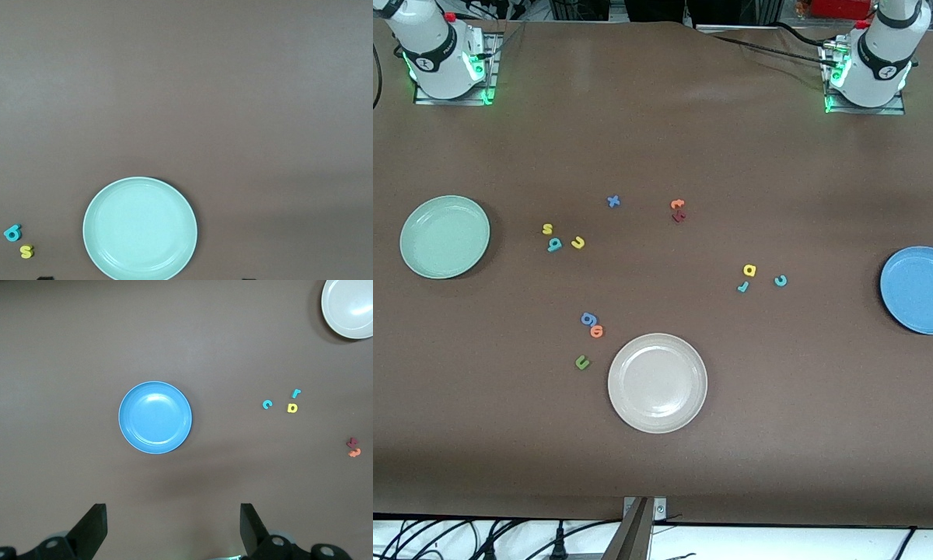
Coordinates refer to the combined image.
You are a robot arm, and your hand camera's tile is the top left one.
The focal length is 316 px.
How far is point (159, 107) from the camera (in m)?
0.53
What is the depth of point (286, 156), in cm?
54.0
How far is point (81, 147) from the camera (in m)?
0.55
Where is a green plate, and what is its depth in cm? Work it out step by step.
Position in the image: (139, 231)
Endpoints: (82, 231), (197, 231)
Size in pixels = 197 - 82 = 115 px
Real size ≈ 20.1 cm
Distance from the camera = focal length × real size / size in pixels = 316 × 20.1 / 115 = 55.2 cm
